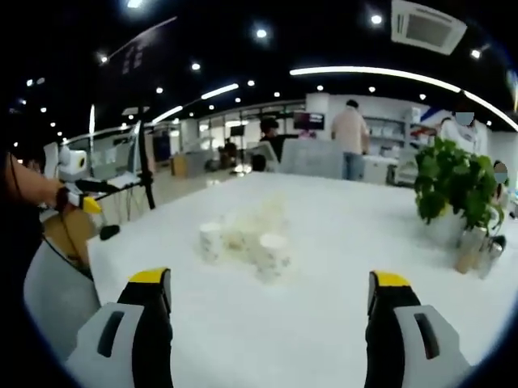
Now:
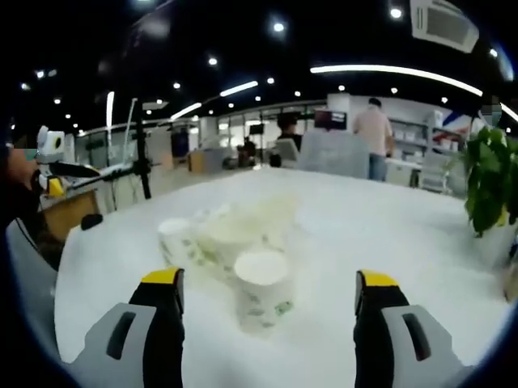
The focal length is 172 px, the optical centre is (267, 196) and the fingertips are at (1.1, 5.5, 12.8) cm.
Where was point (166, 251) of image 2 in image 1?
[208, 245]
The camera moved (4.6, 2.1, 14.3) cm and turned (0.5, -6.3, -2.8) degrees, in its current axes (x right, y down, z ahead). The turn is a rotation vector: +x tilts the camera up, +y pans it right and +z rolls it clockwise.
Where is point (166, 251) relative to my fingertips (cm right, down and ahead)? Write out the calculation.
Same point in image 1: (208, 245)
Lens distortion: too large to triangulate
Depth ≈ 18.7 cm
Right of the camera ≈ -13.1 cm
Down from the camera ≈ 7.2 cm
Offset = (right, down, depth) - fingertips = (-13.1, 7.2, 18.7) - (1.1, 5.5, 12.8) = (-14.2, 1.7, 5.9) cm
Between the fingers? no
